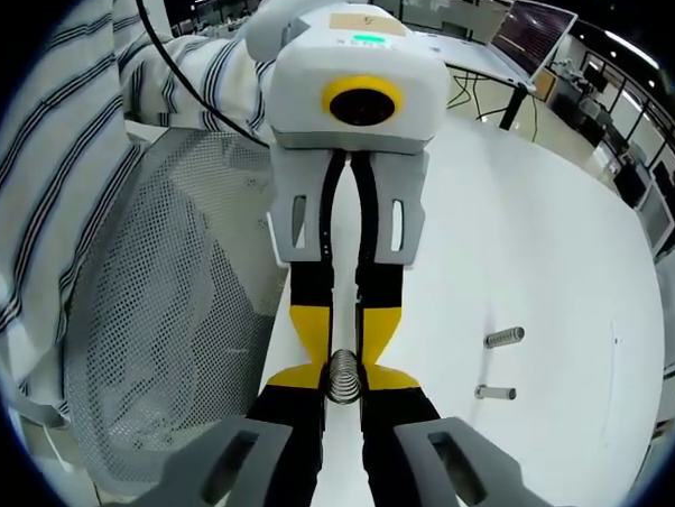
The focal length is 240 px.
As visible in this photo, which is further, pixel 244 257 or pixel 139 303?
pixel 244 257

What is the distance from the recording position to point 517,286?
24.1cm

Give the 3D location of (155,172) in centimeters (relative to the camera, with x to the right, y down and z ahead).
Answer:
(-16.5, -7.6, 16.0)

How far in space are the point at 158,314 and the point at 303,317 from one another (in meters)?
0.148

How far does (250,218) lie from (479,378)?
1.053 ft

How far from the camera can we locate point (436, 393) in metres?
0.194

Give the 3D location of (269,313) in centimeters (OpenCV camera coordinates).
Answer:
(-8.5, 7.5, 28.4)

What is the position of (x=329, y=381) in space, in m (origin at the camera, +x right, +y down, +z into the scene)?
(-0.004, 0.059, 0.098)

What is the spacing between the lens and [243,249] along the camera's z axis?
0.864ft

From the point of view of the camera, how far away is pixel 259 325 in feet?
0.878

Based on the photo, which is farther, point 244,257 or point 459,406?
point 244,257

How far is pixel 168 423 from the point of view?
134 millimetres

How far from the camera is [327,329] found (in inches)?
4.65

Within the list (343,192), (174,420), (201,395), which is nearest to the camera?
(174,420)

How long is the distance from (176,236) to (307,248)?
0.512ft

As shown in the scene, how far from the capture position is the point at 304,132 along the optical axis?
9.5 centimetres

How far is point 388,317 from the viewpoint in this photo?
0.391 ft

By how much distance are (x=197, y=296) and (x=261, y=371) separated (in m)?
0.123

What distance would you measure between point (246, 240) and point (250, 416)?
0.760 feet

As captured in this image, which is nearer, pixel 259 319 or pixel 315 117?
pixel 315 117

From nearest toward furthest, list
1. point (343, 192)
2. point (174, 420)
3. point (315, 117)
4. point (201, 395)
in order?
1. point (315, 117)
2. point (174, 420)
3. point (201, 395)
4. point (343, 192)

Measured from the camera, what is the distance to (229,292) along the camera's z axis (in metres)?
0.240

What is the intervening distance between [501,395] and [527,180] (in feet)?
1.303
